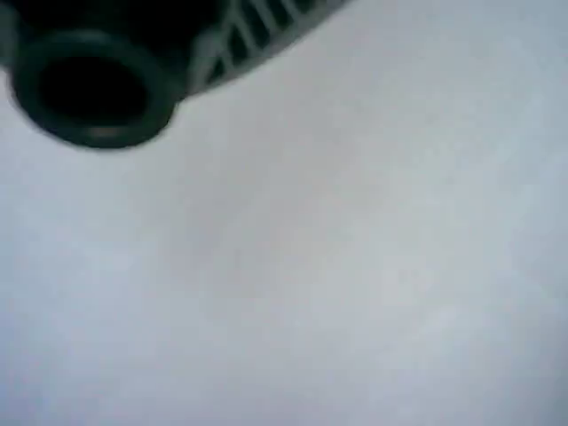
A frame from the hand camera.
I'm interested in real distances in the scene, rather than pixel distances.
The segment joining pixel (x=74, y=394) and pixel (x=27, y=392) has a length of 1 inch.
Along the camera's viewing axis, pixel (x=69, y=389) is 9 inches out.
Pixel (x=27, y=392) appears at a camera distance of 9 inches.
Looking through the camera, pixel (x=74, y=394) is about 9 inches away.
